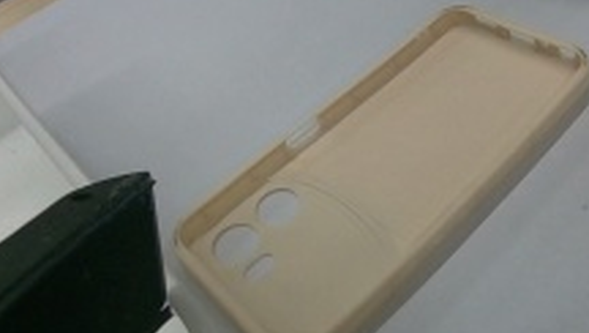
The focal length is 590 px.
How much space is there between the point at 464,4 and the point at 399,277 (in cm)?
16.0

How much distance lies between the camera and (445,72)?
10.15 inches

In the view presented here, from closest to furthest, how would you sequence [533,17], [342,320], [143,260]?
[143,260], [342,320], [533,17]

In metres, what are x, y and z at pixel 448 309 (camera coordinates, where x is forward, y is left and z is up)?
(0.185, -0.049, -0.046)

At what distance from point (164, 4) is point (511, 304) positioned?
0.28m

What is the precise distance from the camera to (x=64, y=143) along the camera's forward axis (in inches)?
11.91

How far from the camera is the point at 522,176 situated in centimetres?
20.9

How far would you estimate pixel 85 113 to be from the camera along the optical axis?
31.6 centimetres

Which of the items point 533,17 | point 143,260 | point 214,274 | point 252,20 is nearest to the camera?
point 143,260

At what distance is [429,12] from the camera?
0.29 metres

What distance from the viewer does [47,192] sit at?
11.01 inches

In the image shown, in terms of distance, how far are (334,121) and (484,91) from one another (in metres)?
0.07

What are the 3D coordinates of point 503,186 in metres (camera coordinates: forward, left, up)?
(0.208, -0.077, -0.008)

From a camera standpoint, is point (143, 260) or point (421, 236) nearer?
point (143, 260)

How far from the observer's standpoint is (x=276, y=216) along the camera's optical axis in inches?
9.11

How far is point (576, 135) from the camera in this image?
0.702 feet

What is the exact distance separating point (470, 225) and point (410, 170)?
3.5cm

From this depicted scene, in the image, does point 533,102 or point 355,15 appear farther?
point 355,15

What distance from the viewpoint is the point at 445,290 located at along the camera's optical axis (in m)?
0.19

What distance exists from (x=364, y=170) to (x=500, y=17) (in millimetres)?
100

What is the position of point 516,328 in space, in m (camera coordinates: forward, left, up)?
(0.174, -0.068, -0.050)

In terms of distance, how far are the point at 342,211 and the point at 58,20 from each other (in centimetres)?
26.0
